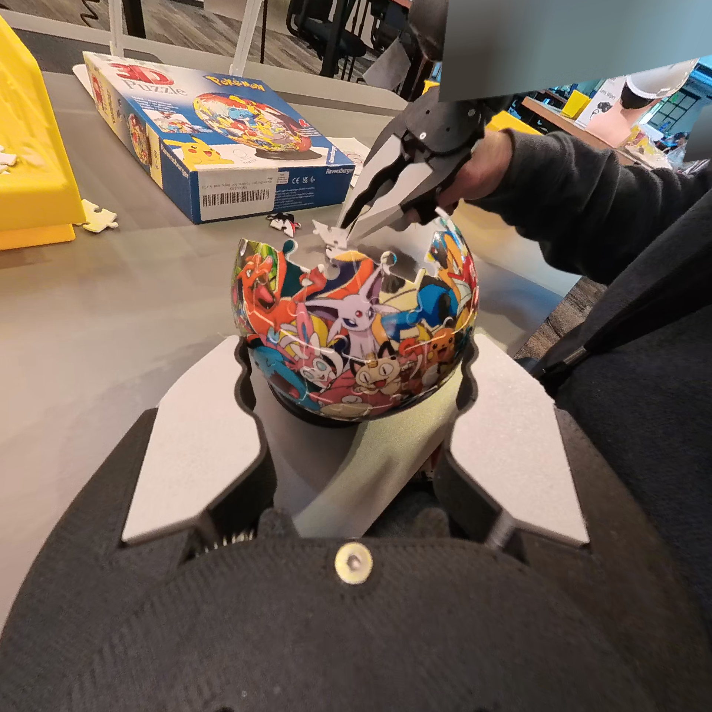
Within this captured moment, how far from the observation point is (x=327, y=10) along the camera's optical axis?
2.40m

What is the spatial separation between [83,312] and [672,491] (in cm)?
32.5

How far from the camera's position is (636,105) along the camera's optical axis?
4.252ft

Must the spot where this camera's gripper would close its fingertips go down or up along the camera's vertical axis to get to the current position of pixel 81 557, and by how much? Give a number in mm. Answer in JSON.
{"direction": "down", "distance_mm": 46}

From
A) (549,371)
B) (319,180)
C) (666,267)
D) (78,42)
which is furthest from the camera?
(78,42)

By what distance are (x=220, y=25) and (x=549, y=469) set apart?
17.152 ft

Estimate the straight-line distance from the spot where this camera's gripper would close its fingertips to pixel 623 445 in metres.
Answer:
0.15

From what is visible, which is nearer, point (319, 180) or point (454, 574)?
point (454, 574)

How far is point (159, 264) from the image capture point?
0.751ft

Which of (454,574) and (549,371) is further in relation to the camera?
(549,371)

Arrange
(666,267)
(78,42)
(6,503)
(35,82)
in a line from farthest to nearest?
(78,42) > (666,267) > (35,82) > (6,503)

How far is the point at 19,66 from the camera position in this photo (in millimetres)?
154

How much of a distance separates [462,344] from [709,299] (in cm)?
15.9

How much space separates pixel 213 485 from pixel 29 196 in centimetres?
22.1

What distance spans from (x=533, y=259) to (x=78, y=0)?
406.2 cm

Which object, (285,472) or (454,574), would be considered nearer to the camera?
(454,574)

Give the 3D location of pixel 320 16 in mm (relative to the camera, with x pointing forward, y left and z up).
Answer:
(2374, 281, 2701)

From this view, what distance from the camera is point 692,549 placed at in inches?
4.56

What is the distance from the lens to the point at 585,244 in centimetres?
33.3

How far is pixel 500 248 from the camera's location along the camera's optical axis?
46.3 centimetres

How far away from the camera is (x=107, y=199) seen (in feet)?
0.82

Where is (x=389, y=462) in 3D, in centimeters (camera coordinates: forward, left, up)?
(19.6, -2.2, -7.0)

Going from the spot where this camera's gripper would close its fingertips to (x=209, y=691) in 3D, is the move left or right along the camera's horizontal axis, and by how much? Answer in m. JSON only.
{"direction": "left", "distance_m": 0.018}

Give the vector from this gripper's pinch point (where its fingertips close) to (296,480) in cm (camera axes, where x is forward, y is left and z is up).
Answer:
(2.8, 3.4, -8.1)

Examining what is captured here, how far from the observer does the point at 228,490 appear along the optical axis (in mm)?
64

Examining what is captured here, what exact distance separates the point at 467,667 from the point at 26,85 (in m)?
0.29

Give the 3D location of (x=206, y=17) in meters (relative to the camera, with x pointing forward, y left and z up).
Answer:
(3.371, 1.684, 3.819)
